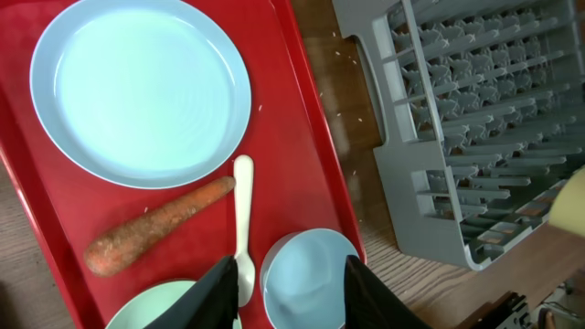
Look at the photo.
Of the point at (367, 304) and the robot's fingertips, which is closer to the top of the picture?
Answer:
the robot's fingertips
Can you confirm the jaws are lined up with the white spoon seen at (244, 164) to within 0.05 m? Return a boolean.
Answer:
false
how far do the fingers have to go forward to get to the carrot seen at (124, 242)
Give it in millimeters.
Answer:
124 mm
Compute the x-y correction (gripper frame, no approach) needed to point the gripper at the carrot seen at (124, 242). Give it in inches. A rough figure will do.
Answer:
6 in to the left, then 4 in down
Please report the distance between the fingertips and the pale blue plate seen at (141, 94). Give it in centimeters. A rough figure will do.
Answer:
26 cm
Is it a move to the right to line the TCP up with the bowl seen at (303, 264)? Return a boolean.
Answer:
true
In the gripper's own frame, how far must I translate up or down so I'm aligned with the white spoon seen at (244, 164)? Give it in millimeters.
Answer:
69 mm down
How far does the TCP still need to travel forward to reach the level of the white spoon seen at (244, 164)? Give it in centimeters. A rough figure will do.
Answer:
22 cm
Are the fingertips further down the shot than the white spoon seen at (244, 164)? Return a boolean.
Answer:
true
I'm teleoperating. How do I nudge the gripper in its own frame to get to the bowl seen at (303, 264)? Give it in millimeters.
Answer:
13 mm to the right, then 182 mm down, then 188 mm forward
